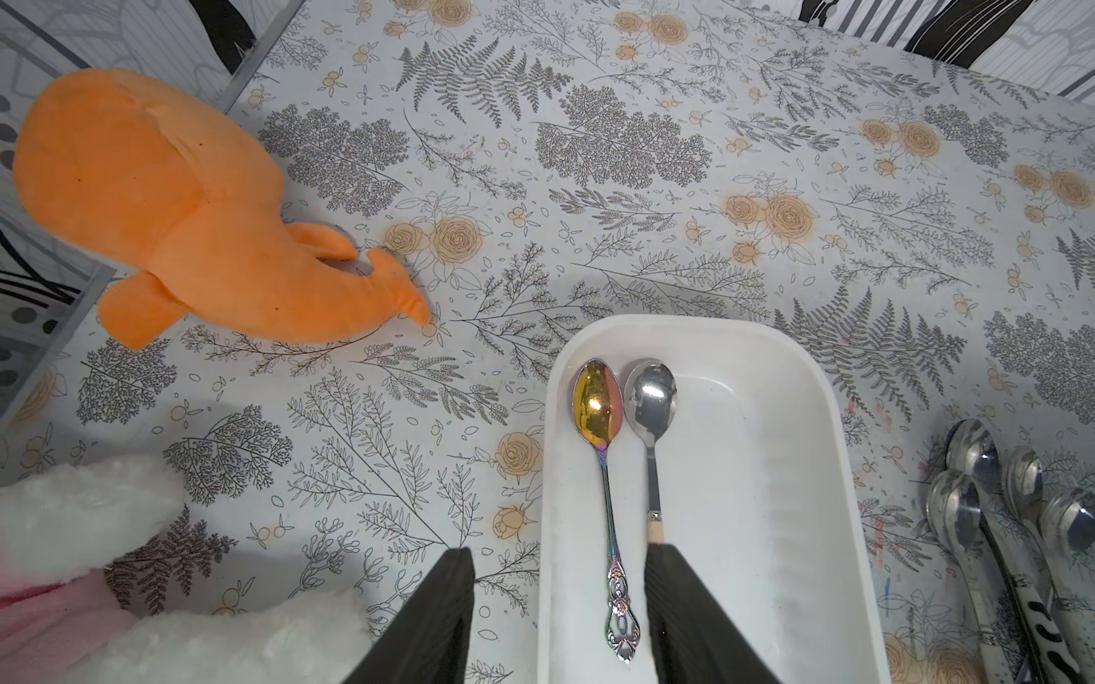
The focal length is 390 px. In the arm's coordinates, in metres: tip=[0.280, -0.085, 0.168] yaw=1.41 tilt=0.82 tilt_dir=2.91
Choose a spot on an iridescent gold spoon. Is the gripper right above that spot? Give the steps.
Iridescent gold spoon: at (597, 407)
Going straight down, the gripper lands at: (535, 519)
Error right in the image ≈ 0.038 m
Error up in the image ≈ 0.063 m
Image right, in the arm's axes = (cos(yaw), sin(yaw)) = (cos(1.41), sin(1.41)) = (0.160, 0.987)
Image up, in the arm's axes = (-sin(yaw), cos(yaw)) = (-0.987, 0.160)
Move = error right * image right + error up * image up = 0.038 * (0.160, 0.987) + 0.063 * (-0.987, 0.160) = (-0.056, 0.048) m
Target = tip + move = (0.280, -0.085) + (-0.056, 0.048) = (0.224, -0.037) m
Distance to move = sqrt((-0.056)^2 + 0.048^2) = 0.074 m
Lined up (within 0.02 m)? 0.074 >= 0.02, so no
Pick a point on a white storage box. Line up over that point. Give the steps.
White storage box: at (770, 504)
Going straight down, the gripper lands at: (535, 519)
Error right in the image ≈ 0.156 m
Error up in the image ≈ 0.008 m
Image right, in the arm's axes = (cos(yaw), sin(yaw)) = (cos(1.41), sin(1.41)) = (0.160, 0.987)
Image up, in the arm's axes = (-sin(yaw), cos(yaw)) = (-0.987, 0.160)
Move = error right * image right + error up * image up = 0.156 * (0.160, 0.987) + 0.008 * (-0.987, 0.160) = (0.017, 0.155) m
Target = tip + move = (0.280, -0.085) + (0.017, 0.155) = (0.297, 0.070) m
Distance to move = sqrt(0.017^2 + 0.155^2) = 0.156 m
Lined up already (within 0.02 m)? 0.156 >= 0.02, so no
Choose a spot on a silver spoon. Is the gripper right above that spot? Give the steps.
Silver spoon: at (650, 402)
Going straight down, the gripper lands at: (535, 519)
Error right in the image ≈ 0.073 m
Error up in the image ≈ 0.067 m
Image right, in the arm's axes = (cos(yaw), sin(yaw)) = (cos(1.41), sin(1.41)) = (0.160, 0.987)
Image up, in the arm's axes = (-sin(yaw), cos(yaw)) = (-0.987, 0.160)
Move = error right * image right + error up * image up = 0.073 * (0.160, 0.987) + 0.067 * (-0.987, 0.160) = (-0.054, 0.083) m
Target = tip + move = (0.280, -0.085) + (-0.054, 0.083) = (0.226, -0.002) m
Distance to move = sqrt((-0.054)^2 + 0.083^2) = 0.099 m
Lined up (within 0.02 m)? 0.099 >= 0.02, so no
